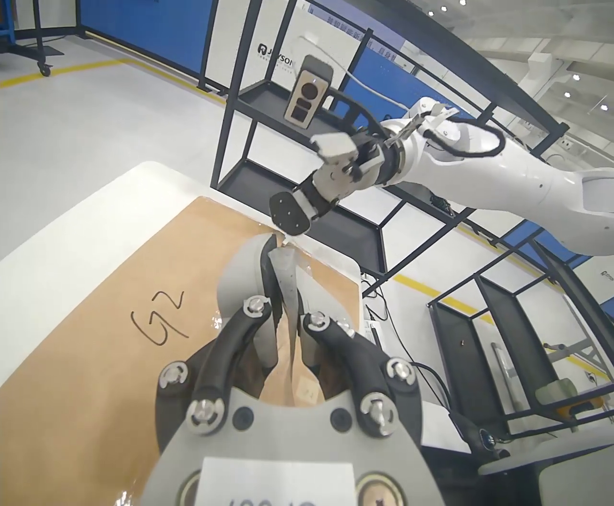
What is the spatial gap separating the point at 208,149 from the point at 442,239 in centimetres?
256.6

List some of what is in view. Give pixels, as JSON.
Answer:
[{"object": "thin tape strip", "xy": [285, 273]}]

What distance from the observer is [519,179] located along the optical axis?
28.1 cm

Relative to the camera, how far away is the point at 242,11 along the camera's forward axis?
2.026 metres

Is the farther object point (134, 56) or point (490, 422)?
point (134, 56)

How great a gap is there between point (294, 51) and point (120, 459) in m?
2.994

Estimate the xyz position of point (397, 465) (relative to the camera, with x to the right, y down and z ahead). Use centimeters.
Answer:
(2.6, 5.2, 5.3)

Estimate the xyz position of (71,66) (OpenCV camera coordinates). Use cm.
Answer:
(-196.2, -168.4, 177.9)

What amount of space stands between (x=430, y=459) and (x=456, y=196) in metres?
0.762

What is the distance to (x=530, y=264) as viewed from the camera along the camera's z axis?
3392 millimetres

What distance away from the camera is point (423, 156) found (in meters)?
0.286

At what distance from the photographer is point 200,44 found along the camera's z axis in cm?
225.9

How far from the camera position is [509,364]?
5.101ft

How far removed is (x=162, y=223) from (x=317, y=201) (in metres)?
0.315

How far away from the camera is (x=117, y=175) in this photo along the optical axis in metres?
1.260

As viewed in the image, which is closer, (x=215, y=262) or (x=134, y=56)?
(x=215, y=262)

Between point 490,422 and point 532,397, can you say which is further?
point 490,422

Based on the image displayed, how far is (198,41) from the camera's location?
224.6cm
